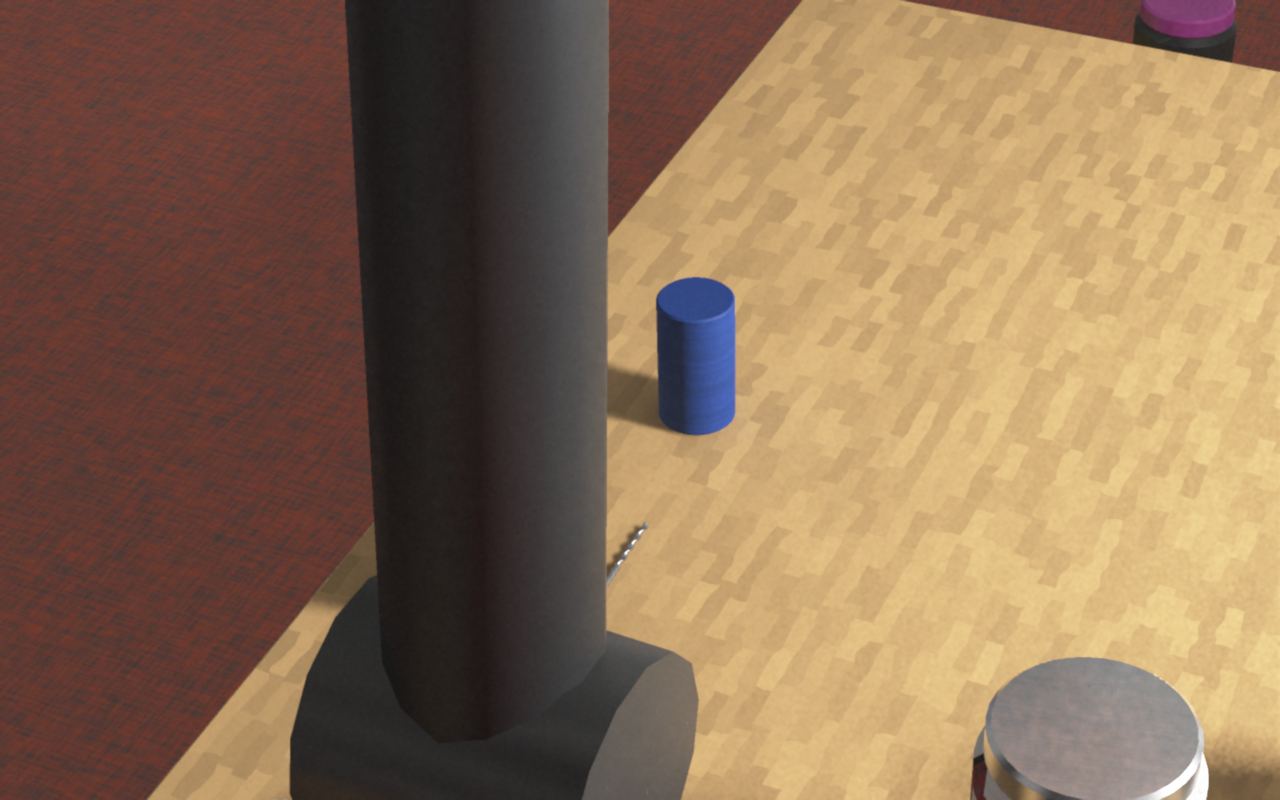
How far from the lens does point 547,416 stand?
824 mm

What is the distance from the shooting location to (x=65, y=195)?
10.346 ft

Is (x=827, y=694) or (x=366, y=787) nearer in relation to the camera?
(x=366, y=787)

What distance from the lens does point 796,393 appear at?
1.265 metres

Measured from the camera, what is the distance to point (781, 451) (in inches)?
48.39

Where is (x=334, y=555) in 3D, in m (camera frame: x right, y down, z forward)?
(-0.303, 0.154, 2.608)

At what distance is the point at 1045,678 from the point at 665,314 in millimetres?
317

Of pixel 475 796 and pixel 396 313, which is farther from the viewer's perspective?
pixel 475 796

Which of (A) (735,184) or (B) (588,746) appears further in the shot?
(A) (735,184)

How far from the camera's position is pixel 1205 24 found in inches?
74.96

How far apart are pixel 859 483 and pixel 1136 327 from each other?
0.616ft

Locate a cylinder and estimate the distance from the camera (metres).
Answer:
[696, 355], 1.211 metres

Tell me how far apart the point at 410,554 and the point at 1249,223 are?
0.664 metres

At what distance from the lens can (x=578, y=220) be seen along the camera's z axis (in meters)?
0.794

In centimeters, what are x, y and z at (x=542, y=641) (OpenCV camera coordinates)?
(-3.2, 8.0, 87.1)

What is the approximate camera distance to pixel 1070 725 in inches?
36.86

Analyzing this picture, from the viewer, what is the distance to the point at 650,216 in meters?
1.392

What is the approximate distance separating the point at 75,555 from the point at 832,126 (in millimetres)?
1371
